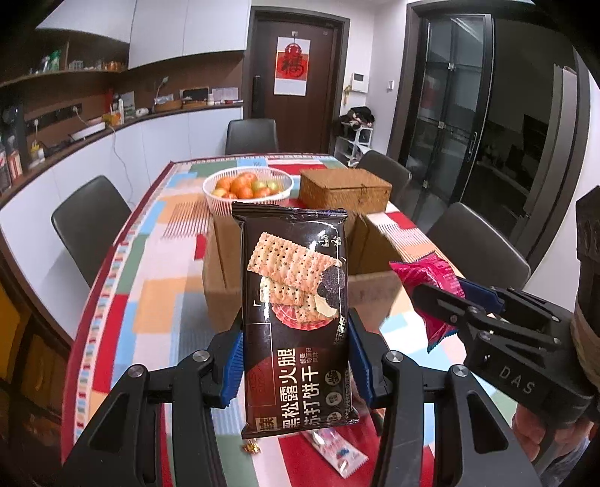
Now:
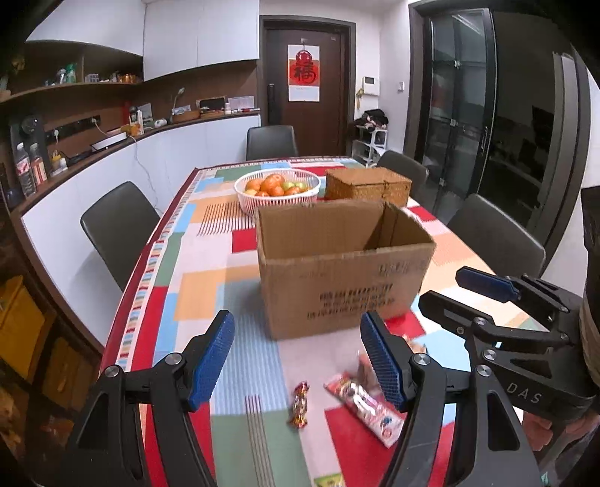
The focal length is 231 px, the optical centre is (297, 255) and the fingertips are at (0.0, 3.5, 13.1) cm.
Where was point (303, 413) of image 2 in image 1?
[255, 439]
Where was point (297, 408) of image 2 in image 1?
[250, 434]
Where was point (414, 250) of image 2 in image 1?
[381, 278]
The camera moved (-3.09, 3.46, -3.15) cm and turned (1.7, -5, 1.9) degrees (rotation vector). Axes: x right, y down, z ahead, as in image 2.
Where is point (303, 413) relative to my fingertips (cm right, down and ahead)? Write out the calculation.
Match in image 1: (255, 439)
Lens distortion: too large to triangulate
Depth ~ 23.3 cm
Right of the camera ~ 0.7 cm
Down from the camera ~ 19.2 cm
Offset = (right, down, depth) - fingertips = (0.7, 19.2, 23.3) - (0.0, 3.5, 13.1) = (0.7, 15.7, 10.2) cm
Between the fingers? no
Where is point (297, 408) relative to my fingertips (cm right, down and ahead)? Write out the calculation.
Match in image 1: (250, 434)
Lens distortion: too large to triangulate
Depth ~ 23.7 cm
Right of the camera ~ 0.0 cm
Down from the camera ~ 18.7 cm
Offset = (right, down, depth) - fingertips = (0.0, 18.7, 23.7) - (0.0, 3.5, 13.1) = (0.0, 15.2, 10.6) cm
Between the fingers? no
